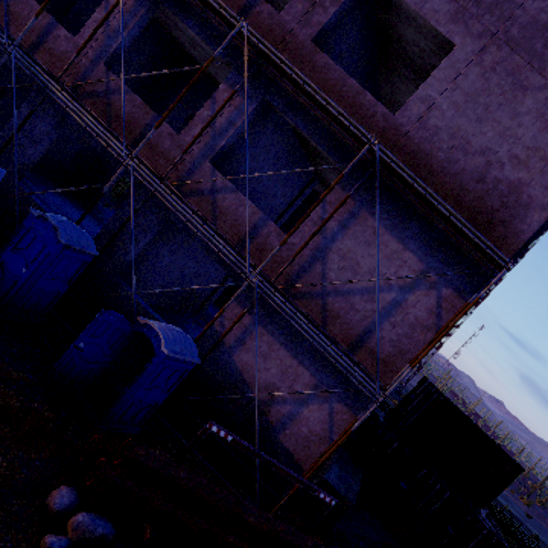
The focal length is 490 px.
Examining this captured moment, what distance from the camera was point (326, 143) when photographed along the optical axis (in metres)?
13.1

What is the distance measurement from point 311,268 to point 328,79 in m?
4.79

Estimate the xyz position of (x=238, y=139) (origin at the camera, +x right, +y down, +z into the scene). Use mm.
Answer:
(-882, -3695, 15015)

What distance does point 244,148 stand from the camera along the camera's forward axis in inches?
615

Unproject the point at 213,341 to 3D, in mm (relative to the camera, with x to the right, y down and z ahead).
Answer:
(-1528, 1872, 13166)

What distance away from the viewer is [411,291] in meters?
12.1

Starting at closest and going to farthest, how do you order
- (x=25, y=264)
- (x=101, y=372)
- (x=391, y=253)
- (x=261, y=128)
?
(x=101, y=372)
(x=25, y=264)
(x=391, y=253)
(x=261, y=128)

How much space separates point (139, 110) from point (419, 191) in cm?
789

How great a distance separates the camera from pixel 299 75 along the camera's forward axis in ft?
39.1

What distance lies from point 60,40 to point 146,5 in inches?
103

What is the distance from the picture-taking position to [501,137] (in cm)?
1205

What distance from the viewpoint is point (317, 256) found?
41.9 ft

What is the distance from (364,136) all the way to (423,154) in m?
1.88

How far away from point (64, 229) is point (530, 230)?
10.7 meters

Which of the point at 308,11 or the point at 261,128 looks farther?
the point at 261,128

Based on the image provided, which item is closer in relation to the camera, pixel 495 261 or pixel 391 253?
pixel 495 261

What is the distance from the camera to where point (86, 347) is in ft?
33.6

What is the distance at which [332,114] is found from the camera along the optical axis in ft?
40.4

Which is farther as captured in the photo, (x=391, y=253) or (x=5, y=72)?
(x=5, y=72)

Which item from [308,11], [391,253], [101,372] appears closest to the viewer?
[101,372]

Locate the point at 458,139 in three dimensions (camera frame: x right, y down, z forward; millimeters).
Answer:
(4650, -3262, 12307)

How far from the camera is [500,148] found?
1203 cm

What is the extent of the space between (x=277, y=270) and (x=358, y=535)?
8925mm
